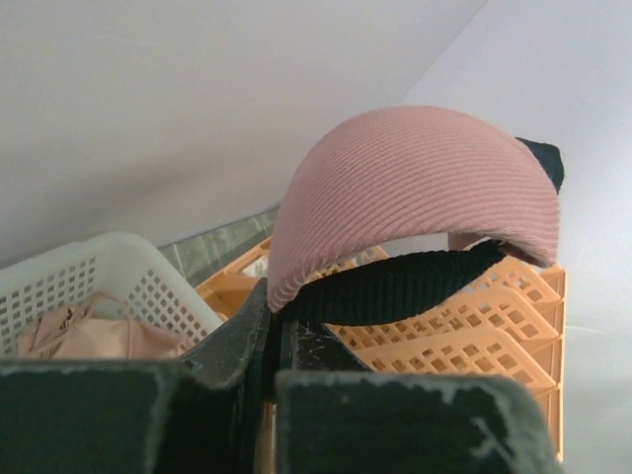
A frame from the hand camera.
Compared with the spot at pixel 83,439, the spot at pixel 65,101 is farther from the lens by 26.2 centimeters.
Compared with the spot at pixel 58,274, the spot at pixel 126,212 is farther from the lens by 8.2 centimeters.
